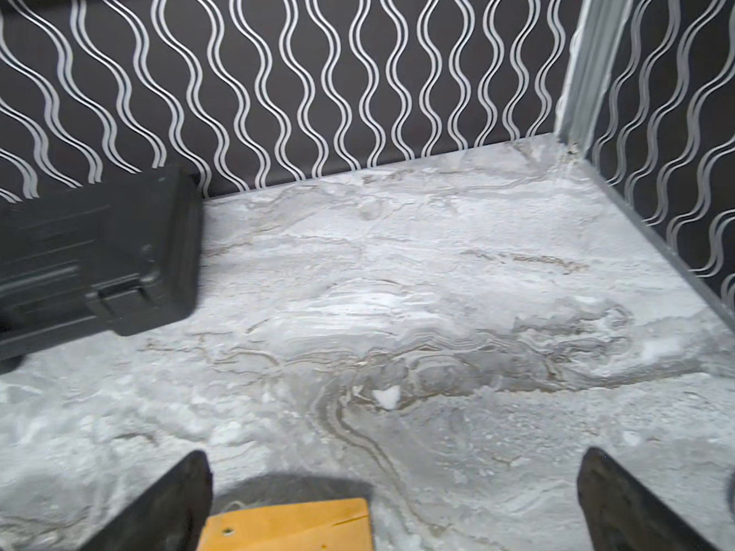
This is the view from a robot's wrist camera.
Measured from the camera, the black tool case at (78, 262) is 34.6 cm away.
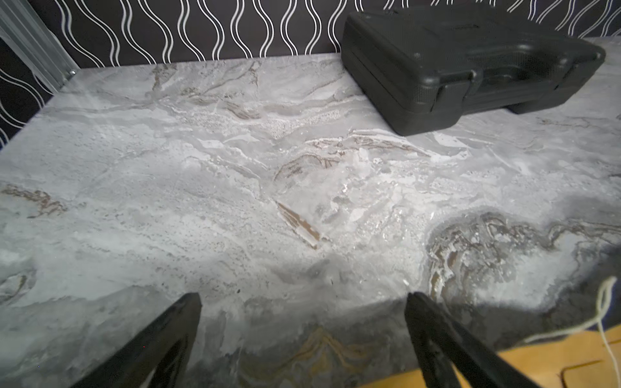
Measured from the camera, the black tool case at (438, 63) is 20.1 cm away.
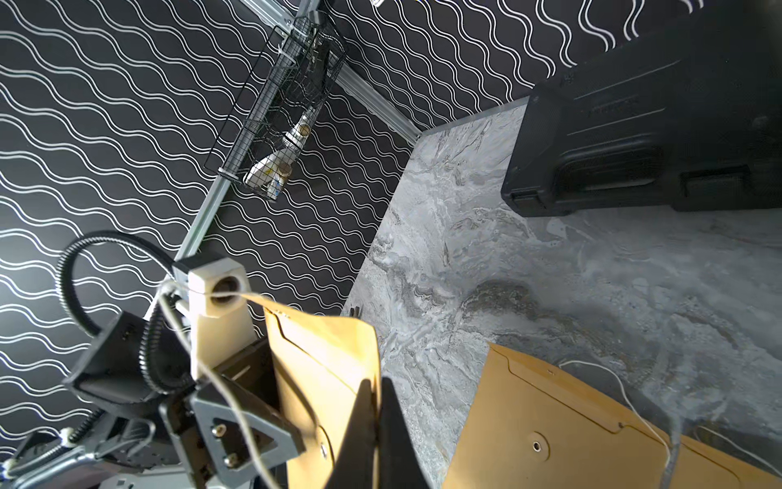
Measured from the camera, the black tool case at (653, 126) is 26.2 cm away.
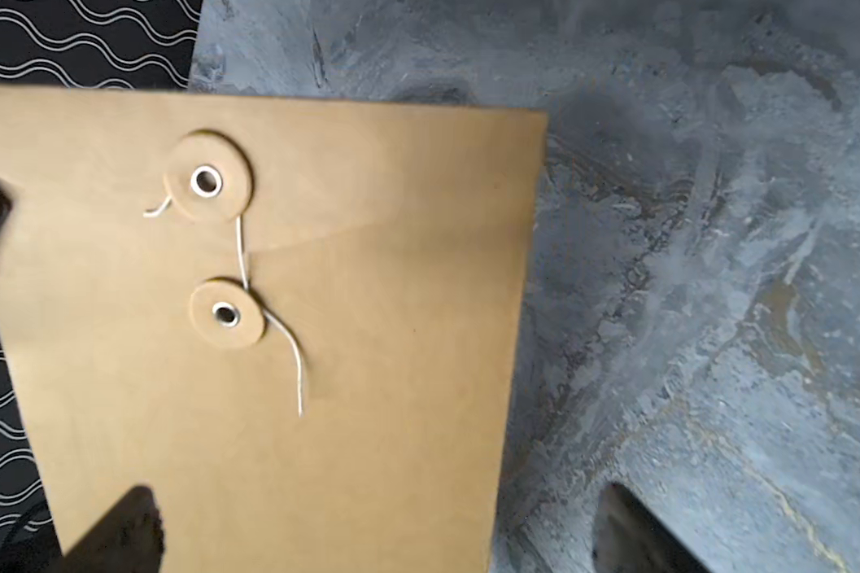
Measured from the camera, the round button at (226, 311) is 16.6 cm away.
